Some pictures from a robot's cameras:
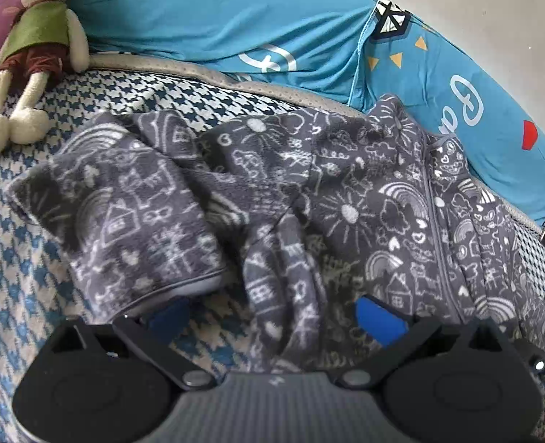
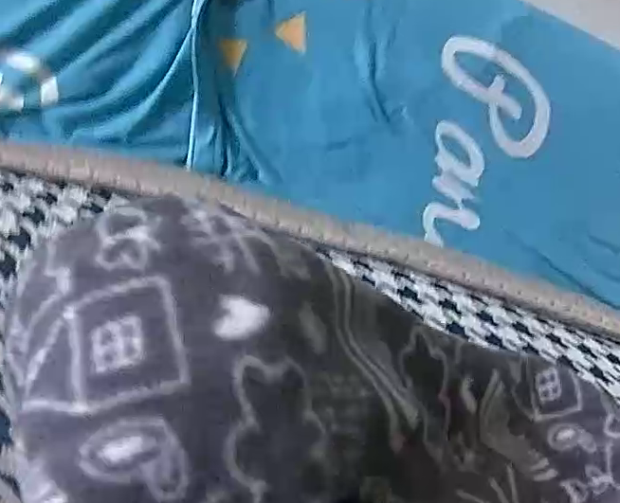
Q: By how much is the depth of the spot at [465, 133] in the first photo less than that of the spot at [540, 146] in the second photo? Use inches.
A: 4.8 inches
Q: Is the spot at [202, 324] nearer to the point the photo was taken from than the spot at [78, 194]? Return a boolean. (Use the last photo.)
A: True
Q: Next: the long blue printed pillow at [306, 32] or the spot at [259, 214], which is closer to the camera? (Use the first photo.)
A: The spot at [259, 214]
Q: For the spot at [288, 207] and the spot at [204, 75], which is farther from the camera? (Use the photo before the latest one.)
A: The spot at [204, 75]
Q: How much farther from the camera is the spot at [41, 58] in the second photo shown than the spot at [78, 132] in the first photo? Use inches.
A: 7.8 inches
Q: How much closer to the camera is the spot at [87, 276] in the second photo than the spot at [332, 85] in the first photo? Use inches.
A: 6.8 inches
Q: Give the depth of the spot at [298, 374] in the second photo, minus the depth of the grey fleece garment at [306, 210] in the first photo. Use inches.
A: -2.2 inches
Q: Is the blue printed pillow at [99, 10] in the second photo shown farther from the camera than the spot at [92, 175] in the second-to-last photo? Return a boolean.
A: True
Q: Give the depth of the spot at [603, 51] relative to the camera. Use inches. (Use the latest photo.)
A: About 17.1 inches
